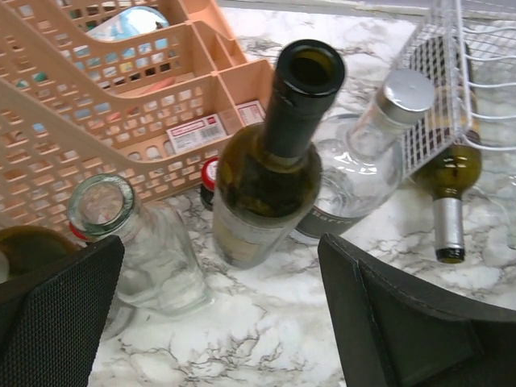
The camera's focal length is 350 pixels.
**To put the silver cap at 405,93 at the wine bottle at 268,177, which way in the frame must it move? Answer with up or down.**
Down

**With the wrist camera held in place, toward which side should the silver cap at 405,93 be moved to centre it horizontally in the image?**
Left

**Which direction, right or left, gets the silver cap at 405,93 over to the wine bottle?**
Left

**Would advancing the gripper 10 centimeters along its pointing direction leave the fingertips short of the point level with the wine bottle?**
No

